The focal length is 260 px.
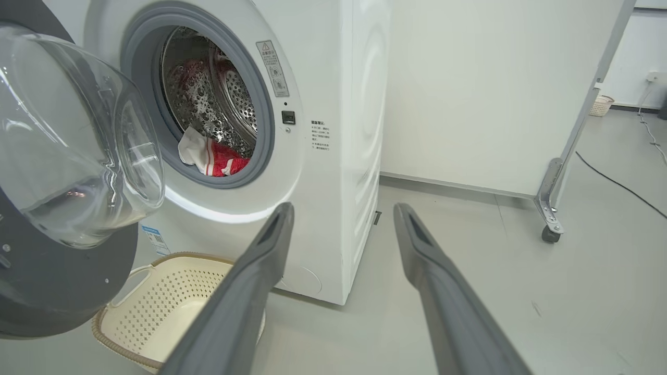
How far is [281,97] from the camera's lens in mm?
399

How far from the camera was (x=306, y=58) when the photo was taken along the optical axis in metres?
0.339

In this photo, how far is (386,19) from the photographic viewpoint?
51.5 cm

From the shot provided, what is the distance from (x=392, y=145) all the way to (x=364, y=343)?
27.72 inches

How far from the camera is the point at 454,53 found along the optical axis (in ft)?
2.519

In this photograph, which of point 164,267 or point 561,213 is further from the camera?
point 561,213

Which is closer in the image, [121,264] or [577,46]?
[121,264]

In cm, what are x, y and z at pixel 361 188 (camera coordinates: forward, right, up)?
(58.1, 6.4, 3.7)

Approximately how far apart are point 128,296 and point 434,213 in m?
0.959

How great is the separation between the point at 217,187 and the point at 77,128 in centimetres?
27.7

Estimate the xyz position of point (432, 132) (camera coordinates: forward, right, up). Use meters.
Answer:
(0.922, 0.353, 0.260)

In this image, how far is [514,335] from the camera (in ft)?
1.871

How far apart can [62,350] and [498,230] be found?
1.282 metres

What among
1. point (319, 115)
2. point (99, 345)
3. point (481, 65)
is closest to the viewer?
point (319, 115)

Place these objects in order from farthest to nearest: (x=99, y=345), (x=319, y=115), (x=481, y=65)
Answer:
(x=481, y=65)
(x=99, y=345)
(x=319, y=115)

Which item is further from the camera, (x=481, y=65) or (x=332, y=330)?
(x=481, y=65)

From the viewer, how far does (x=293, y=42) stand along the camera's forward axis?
0.334m

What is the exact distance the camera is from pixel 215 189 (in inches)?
21.93

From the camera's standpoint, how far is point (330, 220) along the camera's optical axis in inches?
18.88

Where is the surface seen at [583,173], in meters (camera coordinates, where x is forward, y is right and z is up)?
(1.264, 1.265, 0.154)

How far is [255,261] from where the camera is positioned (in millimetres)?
82

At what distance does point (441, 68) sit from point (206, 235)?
836 millimetres

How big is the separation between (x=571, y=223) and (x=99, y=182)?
132.6 centimetres
